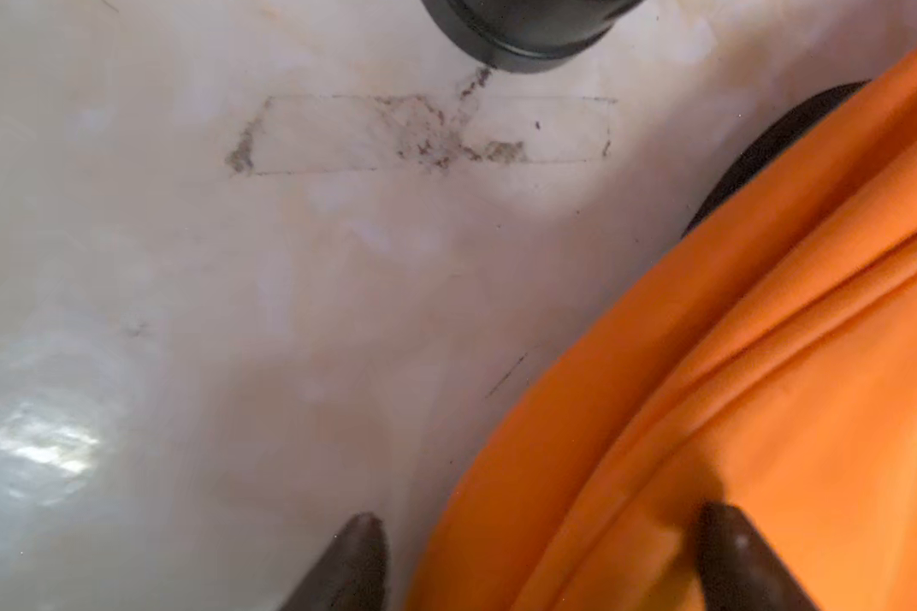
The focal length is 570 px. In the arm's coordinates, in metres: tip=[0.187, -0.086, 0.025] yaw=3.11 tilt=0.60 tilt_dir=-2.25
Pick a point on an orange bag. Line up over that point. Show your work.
Orange bag: pixel (789, 381)
Where the gripper would land: (535, 548)
Error right in the picture: about 0.035 m
Error up in the picture: about 0.027 m
Picture right, in the arm's axes = (cos(yaw), sin(yaw)) = (cos(3.11), sin(3.11)) = (-1.000, 0.032)
Picture up, in the arm's axes = (-sin(yaw), cos(yaw)) = (-0.032, -1.000)
Move = error right * picture right + error up * picture up = 0.035 * (-1.000, 0.032) + 0.027 * (-0.032, -1.000) = (-0.036, -0.026) m
Target = tip + move = (0.187, -0.086) + (-0.036, -0.026) = (0.151, -0.112) m
Length of the move = sqrt((-0.036)^2 + (-0.026)^2) = 0.044 m
Lined up to begin with (within 0.02 m)? 0.044 >= 0.02, so no
